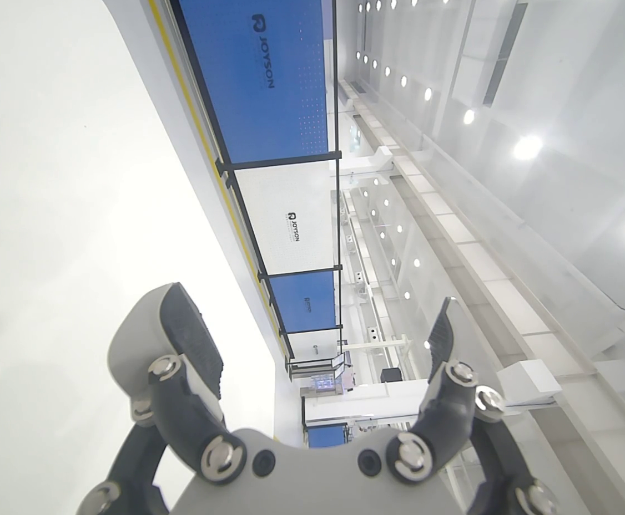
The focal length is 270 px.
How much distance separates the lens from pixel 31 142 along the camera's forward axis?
7.83 inches

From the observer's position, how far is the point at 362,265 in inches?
249.09

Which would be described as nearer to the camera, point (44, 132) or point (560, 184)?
point (44, 132)

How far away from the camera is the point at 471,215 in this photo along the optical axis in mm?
4616

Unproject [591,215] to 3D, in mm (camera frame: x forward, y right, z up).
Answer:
(2879, 3267, 504)

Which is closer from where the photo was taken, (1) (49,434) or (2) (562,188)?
(1) (49,434)

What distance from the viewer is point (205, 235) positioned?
1.577 ft

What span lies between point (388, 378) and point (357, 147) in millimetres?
5818

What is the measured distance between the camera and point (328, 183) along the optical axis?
91.34 inches

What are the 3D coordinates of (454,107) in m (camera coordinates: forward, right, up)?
(4.960, 2.652, 2.797)

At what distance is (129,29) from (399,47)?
7079 mm

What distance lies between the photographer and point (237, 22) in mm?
1717

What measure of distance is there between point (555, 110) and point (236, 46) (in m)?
3.866

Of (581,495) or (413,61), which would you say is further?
(413,61)

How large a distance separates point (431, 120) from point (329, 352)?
519.5 centimetres

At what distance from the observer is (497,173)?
4148 mm

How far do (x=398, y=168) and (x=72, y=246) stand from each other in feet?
20.960

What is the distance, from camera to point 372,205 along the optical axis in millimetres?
7107

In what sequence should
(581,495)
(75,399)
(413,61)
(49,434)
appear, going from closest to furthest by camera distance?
1. (49,434)
2. (75,399)
3. (581,495)
4. (413,61)

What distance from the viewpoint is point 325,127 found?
6.797 ft

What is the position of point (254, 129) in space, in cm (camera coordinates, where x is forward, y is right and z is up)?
(206.9, -44.9, 98.5)

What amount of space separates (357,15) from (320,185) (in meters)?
7.343

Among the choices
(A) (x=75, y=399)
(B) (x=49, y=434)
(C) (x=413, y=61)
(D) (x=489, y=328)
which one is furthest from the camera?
(C) (x=413, y=61)
